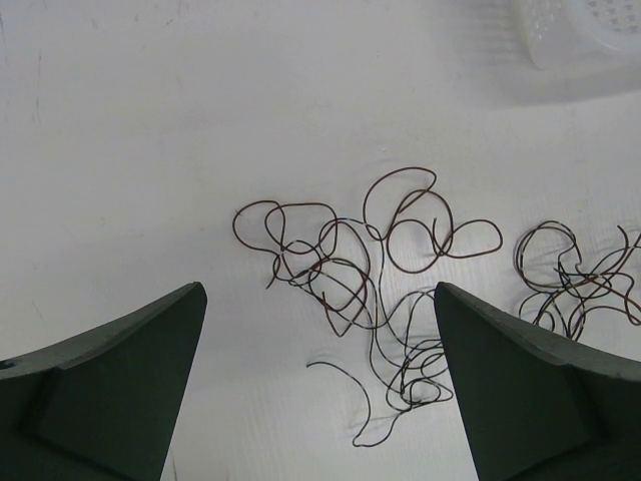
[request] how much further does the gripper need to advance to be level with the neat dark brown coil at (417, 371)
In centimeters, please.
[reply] The forward distance from the fingertips along the tool axis to the neat dark brown coil at (417, 371) is 4.4cm.
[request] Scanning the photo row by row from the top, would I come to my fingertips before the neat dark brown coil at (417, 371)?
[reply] Yes.
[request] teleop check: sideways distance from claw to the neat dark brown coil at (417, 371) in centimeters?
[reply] The side-to-side move that centers the gripper on the neat dark brown coil at (417, 371) is 8.0cm right.
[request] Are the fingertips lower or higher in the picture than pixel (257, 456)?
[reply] In the picture, the fingertips appear higher than pixel (257, 456).
